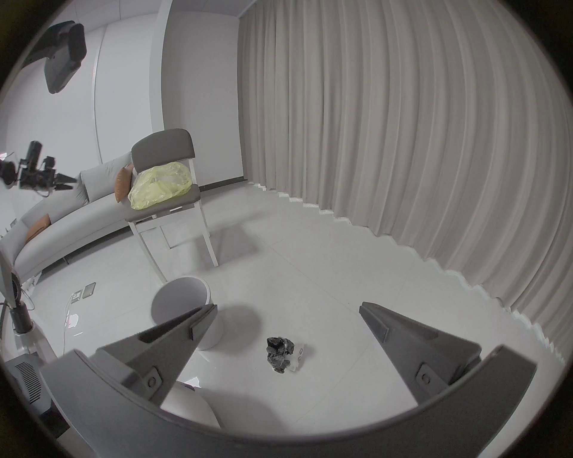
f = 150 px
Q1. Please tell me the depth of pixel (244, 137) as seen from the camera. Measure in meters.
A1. about 2.073 m

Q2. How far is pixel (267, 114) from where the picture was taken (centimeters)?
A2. about 153.3 cm

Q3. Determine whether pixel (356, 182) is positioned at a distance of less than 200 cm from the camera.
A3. yes

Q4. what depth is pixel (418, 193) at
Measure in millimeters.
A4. about 725 mm

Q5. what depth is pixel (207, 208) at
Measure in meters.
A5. about 1.616 m

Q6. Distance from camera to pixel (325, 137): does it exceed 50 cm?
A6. yes

